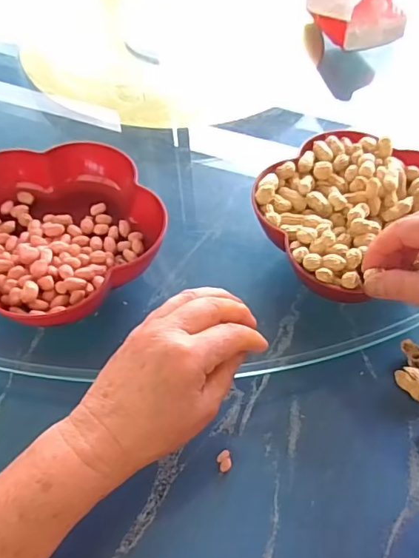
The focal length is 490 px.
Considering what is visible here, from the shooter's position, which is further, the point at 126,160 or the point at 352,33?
the point at 352,33

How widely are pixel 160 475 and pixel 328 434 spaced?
14.0 cm

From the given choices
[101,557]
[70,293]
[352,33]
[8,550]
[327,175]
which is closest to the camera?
[8,550]

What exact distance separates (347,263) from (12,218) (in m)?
0.281

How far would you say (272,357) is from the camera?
15.60 inches

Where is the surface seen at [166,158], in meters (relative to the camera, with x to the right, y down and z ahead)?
(-0.041, -0.118, 0.516)

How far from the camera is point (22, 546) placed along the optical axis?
9.89 inches

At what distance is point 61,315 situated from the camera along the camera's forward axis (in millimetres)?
356

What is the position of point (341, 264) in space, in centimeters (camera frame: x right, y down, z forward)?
(9.6, -1.0, 35.3)

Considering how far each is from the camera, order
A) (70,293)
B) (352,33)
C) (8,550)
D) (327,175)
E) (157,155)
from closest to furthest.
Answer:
(8,550) < (70,293) < (327,175) < (157,155) < (352,33)

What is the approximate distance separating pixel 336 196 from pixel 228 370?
0.584ft

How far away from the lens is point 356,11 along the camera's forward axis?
0.597 m

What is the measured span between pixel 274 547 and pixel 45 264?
0.260 metres

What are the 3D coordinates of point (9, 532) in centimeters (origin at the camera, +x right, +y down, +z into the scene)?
(-10.6, 13.5, 24.9)

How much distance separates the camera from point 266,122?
21.71 inches

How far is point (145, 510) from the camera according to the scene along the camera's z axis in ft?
1.051

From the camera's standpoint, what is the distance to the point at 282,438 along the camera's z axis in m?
0.350

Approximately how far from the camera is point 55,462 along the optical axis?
26.2cm

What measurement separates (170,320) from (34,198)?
0.716ft

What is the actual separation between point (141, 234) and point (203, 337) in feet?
0.513

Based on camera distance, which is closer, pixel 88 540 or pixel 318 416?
pixel 88 540

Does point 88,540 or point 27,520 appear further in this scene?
point 88,540

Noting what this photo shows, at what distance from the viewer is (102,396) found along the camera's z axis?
284 mm
